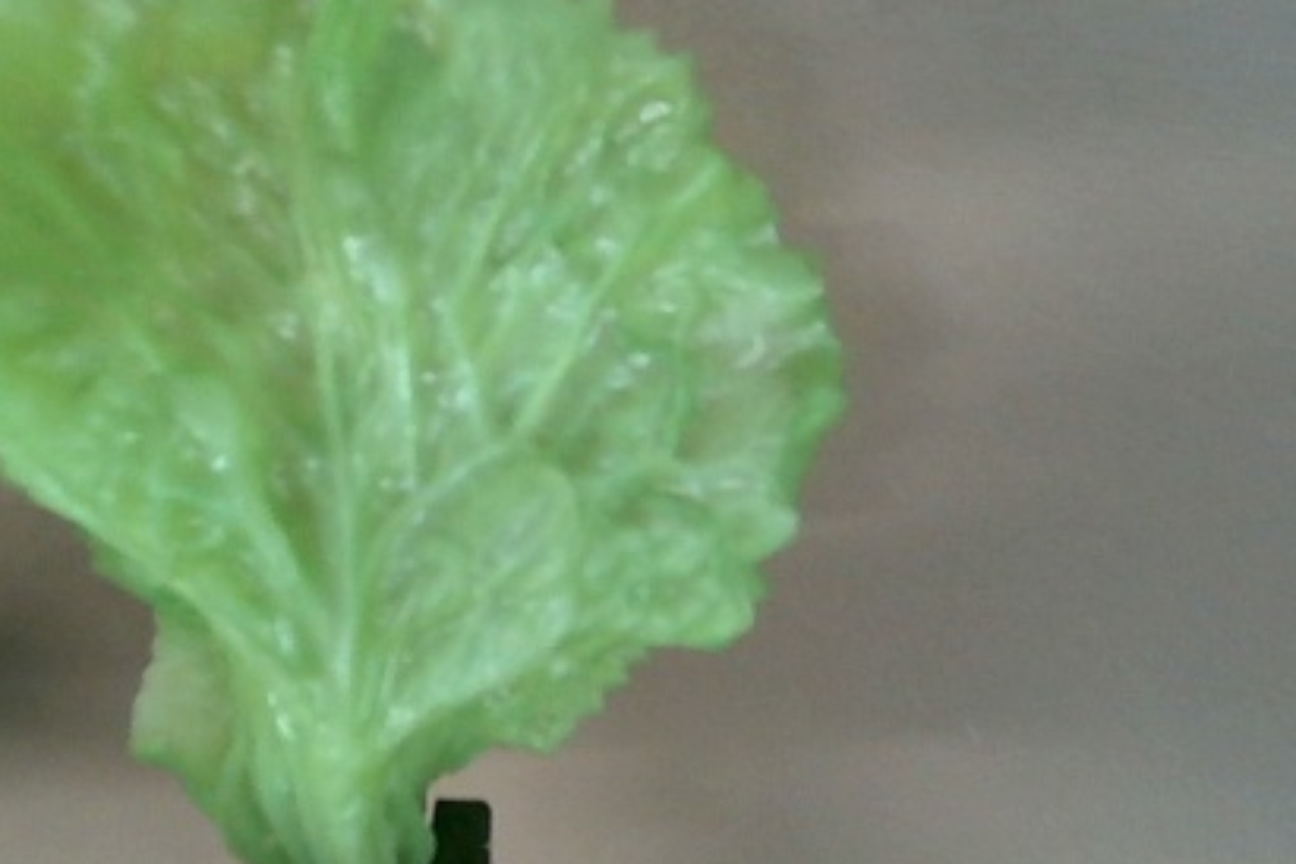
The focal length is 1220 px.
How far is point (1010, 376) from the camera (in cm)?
17.5
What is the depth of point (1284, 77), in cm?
15.7
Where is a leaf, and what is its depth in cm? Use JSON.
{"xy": [332, 395], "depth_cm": 12.4}
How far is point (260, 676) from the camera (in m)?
0.13
